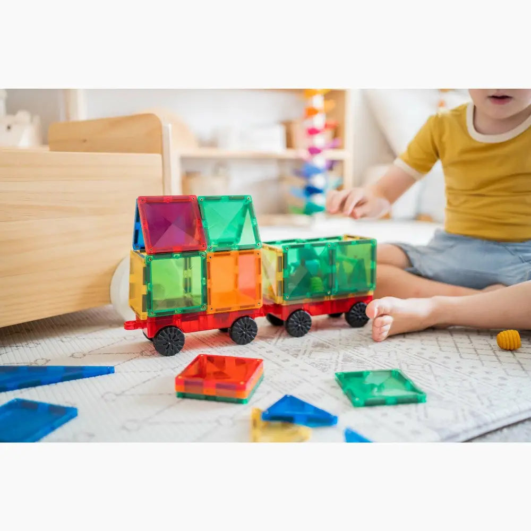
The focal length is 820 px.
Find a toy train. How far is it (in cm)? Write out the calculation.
Location: (236, 274)
Edges: (130, 265), (374, 284)
Size in pixels = sqrt((374 - 130)**2 + (284 - 265)**2) = 245 px
Actual size ~ 33.2 cm
Distance = focal length * actual size / size in pixels = 820 * 33.2 / 245 = 111.1 cm
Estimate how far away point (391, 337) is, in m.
1.156
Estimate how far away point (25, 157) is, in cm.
111.0
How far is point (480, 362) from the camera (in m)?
1.060
